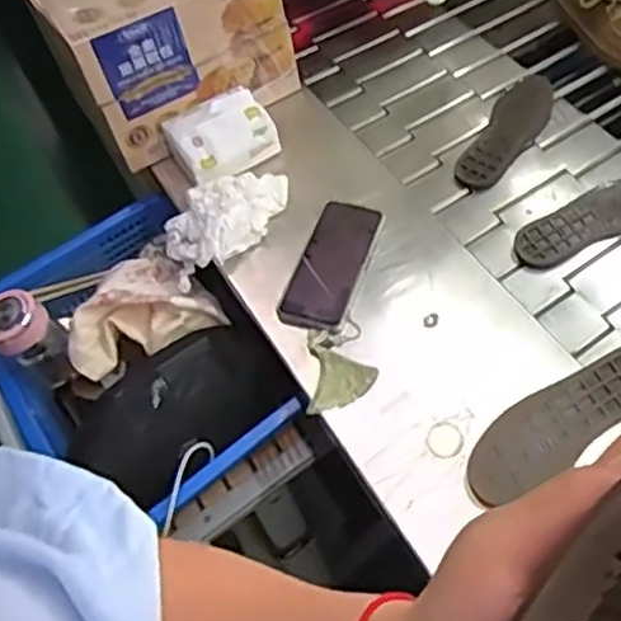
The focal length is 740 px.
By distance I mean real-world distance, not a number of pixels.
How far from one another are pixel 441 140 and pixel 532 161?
13.7 centimetres

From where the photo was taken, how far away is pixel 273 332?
86.3 cm

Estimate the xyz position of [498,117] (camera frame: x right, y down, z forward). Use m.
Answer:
(0.279, -0.289, 1.049)

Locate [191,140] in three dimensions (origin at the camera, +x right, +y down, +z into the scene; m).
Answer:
(-0.149, -0.221, 0.947)

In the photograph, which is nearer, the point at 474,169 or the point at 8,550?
the point at 8,550

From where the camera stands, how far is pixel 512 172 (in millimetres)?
996

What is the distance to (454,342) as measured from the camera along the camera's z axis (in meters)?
0.820

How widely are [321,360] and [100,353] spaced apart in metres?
0.286

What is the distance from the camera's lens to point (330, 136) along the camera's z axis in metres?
1.053

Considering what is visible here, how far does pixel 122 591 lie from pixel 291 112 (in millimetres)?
844

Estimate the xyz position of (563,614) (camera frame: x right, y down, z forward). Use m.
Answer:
(0.066, 0.076, 0.202)

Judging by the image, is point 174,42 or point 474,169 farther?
point 474,169

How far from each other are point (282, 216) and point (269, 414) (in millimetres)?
242

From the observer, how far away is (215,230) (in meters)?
0.899

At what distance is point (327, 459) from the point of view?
37.59 inches

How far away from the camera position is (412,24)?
3.996ft

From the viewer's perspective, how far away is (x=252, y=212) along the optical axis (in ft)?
3.032

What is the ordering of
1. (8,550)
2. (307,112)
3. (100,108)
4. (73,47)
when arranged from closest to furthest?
(8,550), (73,47), (100,108), (307,112)

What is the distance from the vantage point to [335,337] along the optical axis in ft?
2.770

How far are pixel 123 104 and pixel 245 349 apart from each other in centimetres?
34.2

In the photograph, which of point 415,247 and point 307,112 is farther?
point 307,112

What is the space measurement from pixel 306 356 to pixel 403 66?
22.39 inches

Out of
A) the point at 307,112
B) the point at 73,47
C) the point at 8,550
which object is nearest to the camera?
the point at 8,550
